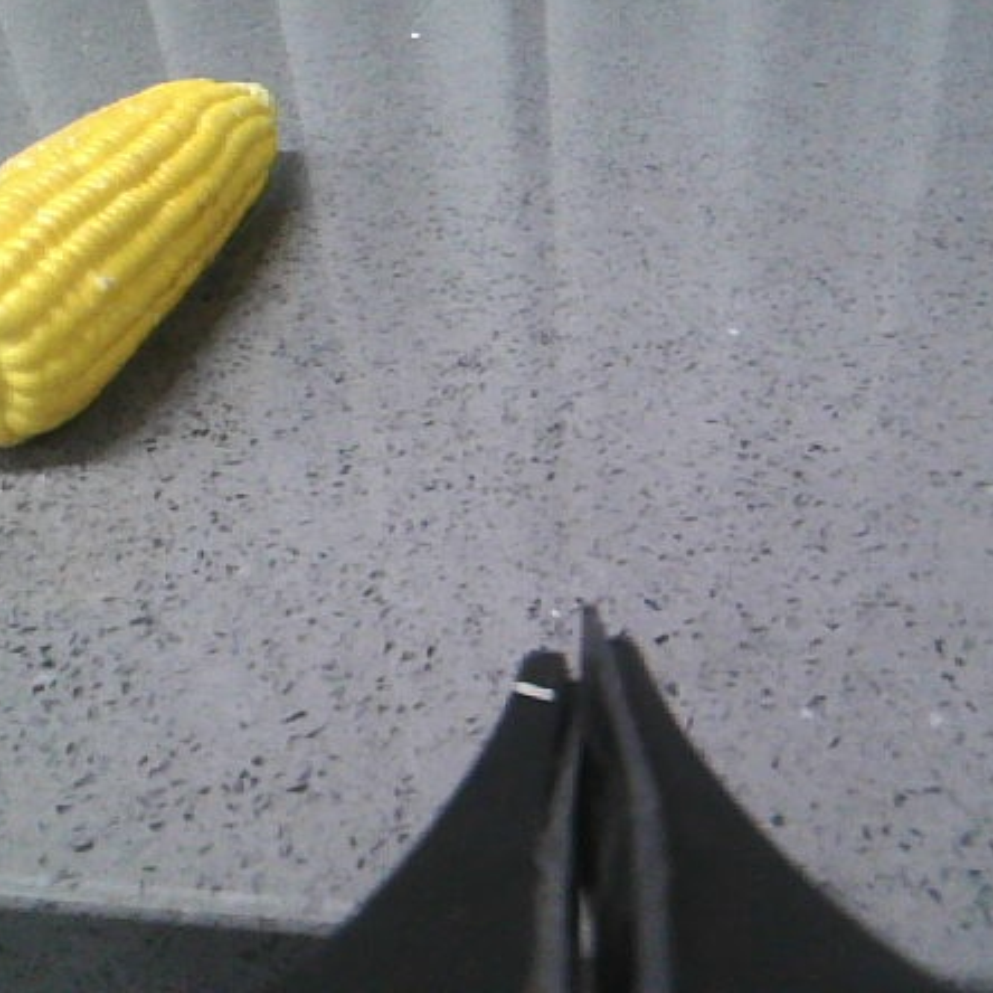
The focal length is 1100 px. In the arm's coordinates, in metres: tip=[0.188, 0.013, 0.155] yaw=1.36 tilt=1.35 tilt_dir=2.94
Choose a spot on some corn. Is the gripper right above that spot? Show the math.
Corn: at (19, 294)
Where the gripper would land: (615, 981)
Error right in the picture ~ -0.112 m
Error up in the picture ~ 0.120 m
Picture right, in the arm's axes = (cos(yaw), sin(yaw)) = (cos(1.36), sin(1.36)) = (0.209, 0.978)
Picture up, in the arm's axes = (-sin(yaw), cos(yaw)) = (-0.978, 0.209)
Move = error right * picture right + error up * picture up = -0.112 * (0.209, 0.978) + 0.120 * (-0.978, 0.209) = (-0.141, -0.084) m
New position = tip + move = (0.188, 0.013) + (-0.141, -0.084) = (0.047, -0.071) m
Length of the move = sqrt((-0.141)**2 + (-0.084)**2) = 0.164 m
Lined up (within 0.02 m)? 0.164 >= 0.02, so no
